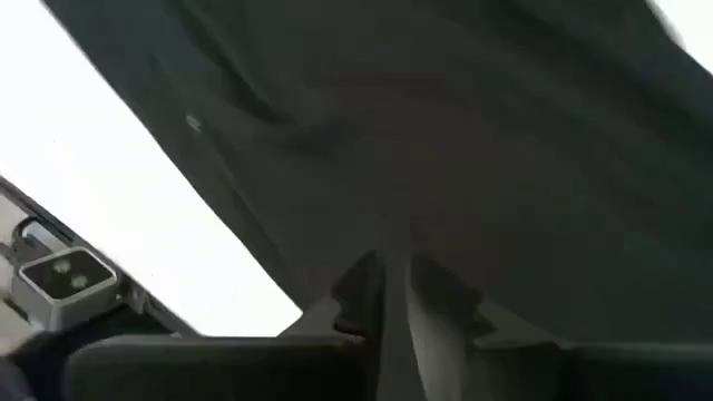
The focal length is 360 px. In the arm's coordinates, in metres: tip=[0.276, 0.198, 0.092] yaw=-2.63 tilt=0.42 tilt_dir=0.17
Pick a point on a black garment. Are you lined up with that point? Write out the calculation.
Black garment: pixel (494, 123)
Going straight down, the gripper lands at: (448, 196)
Offset right in the picture ≈ 0.022 m
Offset up in the picture ≈ 0.041 m
Picture right, in the arm's axes = (cos(yaw), sin(yaw)) = (cos(-2.63), sin(-2.63)) = (-0.872, -0.490)
Picture up, in the arm's axes = (-sin(yaw), cos(yaw)) = (0.490, -0.872)
Move = offset right * picture right + offset up * picture up = 0.022 * (-0.872, -0.490) + 0.041 * (0.490, -0.872) = (0.001, -0.047) m
Target = tip + move = (0.276, 0.198) + (0.001, -0.047) = (0.277, 0.151) m
Distance to move = sqrt(0.001^2 + (-0.047)^2) = 0.047 m
Lined up (within 0.02 m)? 0.047 >= 0.02, so no
